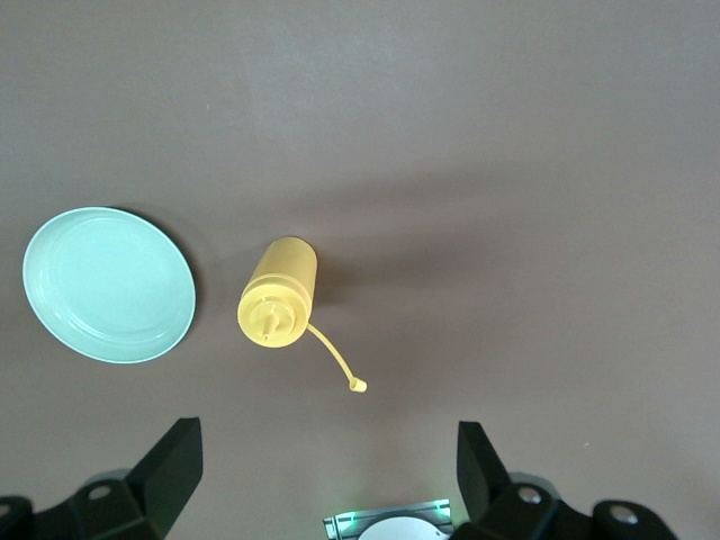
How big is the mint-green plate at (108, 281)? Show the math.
Real size ≈ 19.8 cm
Opposite edges: (30, 245), (189, 324)
Apparent size = √((189 - 30)² + (324 - 245)²) = 178 px
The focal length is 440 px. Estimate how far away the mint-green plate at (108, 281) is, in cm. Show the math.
Distance = focal length × real size / apparent size = 440 × 19.8 / 178 = 48.9 cm
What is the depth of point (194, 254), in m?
0.526
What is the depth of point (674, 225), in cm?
53.1
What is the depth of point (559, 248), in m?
0.536
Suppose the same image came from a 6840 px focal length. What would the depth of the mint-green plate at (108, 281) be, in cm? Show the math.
Distance = focal length × real size / apparent size = 6840 × 19.8 / 178 = 760.9 cm
